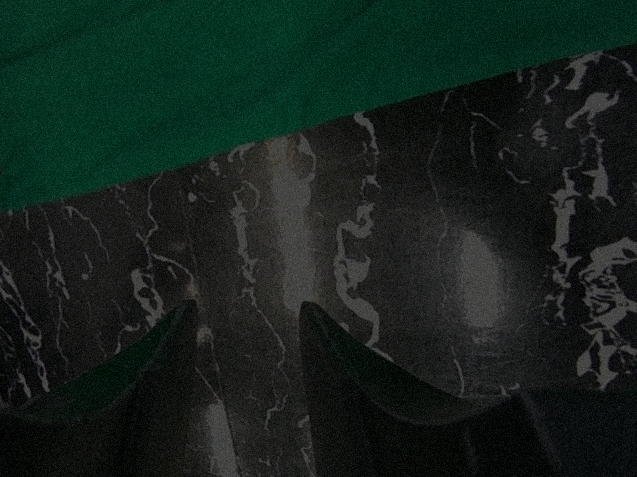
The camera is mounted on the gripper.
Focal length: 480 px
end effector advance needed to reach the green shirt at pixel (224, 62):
18.8 centimetres.
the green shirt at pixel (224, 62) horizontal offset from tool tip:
Left 1.4 centimetres.
